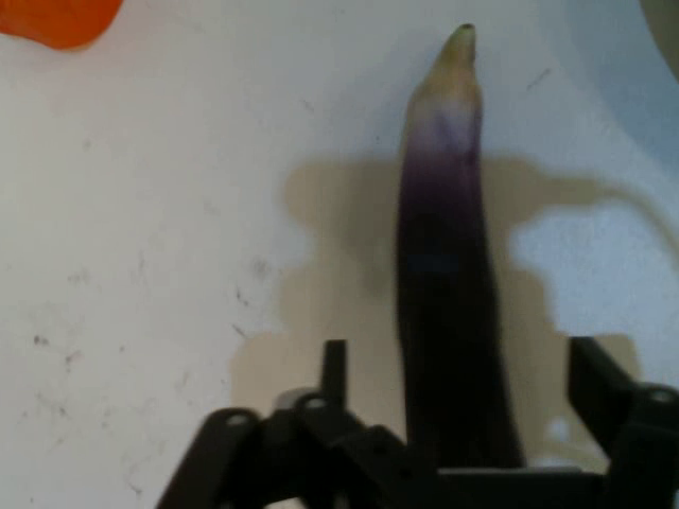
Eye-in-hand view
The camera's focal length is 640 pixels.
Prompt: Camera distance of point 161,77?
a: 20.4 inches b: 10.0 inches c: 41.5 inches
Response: b

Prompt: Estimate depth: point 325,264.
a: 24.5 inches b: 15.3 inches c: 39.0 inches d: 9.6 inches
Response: d

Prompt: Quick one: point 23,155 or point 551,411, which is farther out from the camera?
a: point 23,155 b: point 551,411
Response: a

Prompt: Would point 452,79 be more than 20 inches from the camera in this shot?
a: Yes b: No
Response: b

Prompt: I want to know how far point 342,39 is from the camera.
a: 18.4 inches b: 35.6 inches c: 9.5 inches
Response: c

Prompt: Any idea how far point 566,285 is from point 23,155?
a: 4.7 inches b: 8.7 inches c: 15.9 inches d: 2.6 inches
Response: b

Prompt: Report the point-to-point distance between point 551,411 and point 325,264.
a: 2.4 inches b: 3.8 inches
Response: b

